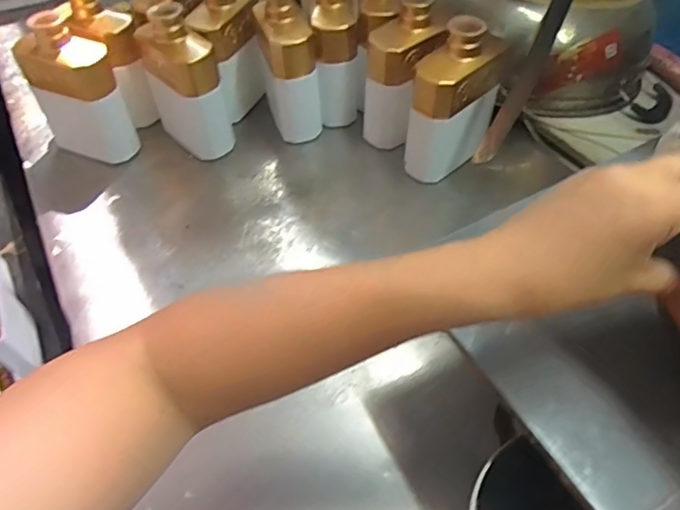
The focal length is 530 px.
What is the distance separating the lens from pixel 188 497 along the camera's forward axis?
15.80 inches

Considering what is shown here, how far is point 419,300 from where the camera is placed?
27.2 cm

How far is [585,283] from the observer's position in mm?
261

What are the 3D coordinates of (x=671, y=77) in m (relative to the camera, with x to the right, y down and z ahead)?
(0.447, -0.240, 0.714)

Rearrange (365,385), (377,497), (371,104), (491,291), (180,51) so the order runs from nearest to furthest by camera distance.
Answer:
(491,291)
(377,497)
(365,385)
(180,51)
(371,104)

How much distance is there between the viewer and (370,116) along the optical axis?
63.6 cm

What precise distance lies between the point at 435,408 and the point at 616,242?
0.780 ft

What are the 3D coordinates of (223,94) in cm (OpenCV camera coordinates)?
(-13.4, -18.4, 60.6)

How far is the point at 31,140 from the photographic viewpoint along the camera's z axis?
62.4 cm

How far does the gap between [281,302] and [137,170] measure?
1.445 ft

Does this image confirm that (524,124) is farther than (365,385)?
Yes

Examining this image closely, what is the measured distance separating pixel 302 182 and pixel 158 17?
23.0cm

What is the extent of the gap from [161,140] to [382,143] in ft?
0.906

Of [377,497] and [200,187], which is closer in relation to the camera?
[377,497]

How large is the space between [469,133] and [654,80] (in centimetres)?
31.5

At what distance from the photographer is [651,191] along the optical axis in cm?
25.1

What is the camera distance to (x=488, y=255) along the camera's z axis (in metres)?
0.271

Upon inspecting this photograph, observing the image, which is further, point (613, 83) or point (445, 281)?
point (613, 83)

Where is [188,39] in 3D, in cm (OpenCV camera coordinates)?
(-15.9, -22.8, 55.4)

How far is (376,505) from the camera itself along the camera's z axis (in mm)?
399

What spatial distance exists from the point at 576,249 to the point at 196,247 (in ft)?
1.346

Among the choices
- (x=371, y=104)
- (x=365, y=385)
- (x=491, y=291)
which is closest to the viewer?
(x=491, y=291)

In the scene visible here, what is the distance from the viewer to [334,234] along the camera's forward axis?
1.894ft
